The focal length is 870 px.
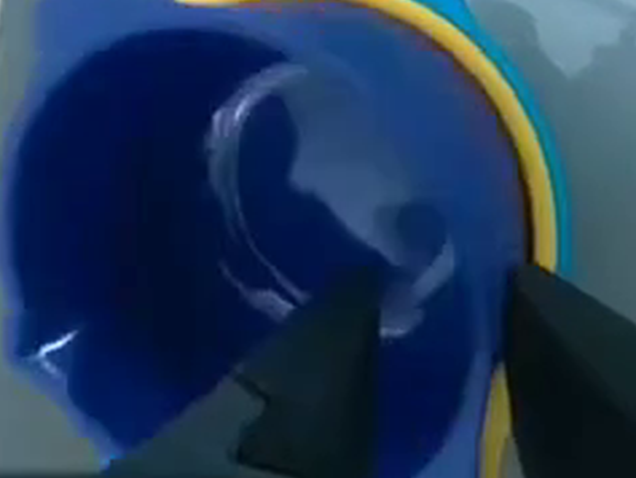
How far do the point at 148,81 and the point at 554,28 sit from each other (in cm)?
9.2

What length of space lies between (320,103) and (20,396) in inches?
3.72

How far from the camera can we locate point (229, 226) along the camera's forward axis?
0.139 meters

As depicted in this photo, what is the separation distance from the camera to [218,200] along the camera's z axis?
138mm

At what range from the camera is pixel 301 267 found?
13.7cm

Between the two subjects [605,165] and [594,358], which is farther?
[605,165]

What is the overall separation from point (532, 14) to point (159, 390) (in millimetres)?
105

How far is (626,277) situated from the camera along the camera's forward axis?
0.589 feet

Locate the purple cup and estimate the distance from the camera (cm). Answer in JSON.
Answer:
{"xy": [213, 245], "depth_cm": 14.0}

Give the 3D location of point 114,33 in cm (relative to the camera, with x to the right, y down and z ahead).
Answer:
(-2.8, -2.8, 11.8)

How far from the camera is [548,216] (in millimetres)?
122

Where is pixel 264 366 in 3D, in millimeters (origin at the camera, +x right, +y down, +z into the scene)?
(-4, 10, 75)

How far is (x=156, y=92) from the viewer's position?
5.09 inches

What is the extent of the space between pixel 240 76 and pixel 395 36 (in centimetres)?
2.5

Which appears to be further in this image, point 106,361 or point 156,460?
point 106,361

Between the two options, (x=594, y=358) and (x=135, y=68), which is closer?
(x=594, y=358)

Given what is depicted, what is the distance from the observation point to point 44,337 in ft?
0.431

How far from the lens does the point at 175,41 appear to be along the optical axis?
121 millimetres
